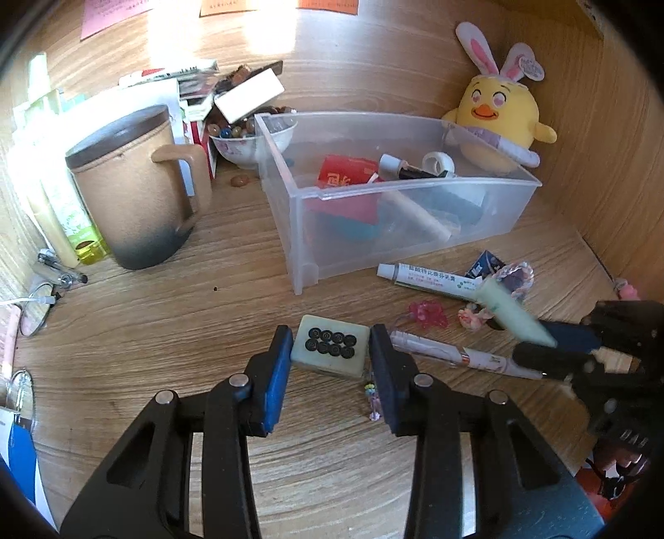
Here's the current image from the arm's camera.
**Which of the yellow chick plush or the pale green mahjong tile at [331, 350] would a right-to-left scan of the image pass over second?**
the pale green mahjong tile

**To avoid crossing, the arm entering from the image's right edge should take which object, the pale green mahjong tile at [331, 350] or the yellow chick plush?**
the yellow chick plush

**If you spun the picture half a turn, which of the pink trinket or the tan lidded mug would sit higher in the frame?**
the pink trinket

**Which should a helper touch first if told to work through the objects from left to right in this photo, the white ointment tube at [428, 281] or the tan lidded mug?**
the tan lidded mug

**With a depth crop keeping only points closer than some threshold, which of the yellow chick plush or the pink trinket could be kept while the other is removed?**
the pink trinket

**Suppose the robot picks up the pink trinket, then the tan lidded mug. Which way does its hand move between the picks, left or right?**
left

